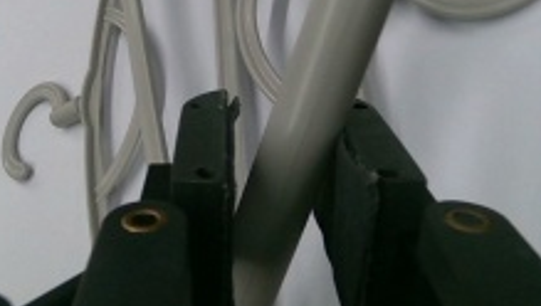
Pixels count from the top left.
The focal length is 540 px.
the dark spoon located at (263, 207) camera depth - not in frame
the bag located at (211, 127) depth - no bag visible
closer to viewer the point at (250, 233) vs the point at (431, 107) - the point at (250, 233)
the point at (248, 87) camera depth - 10in
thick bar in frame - yes
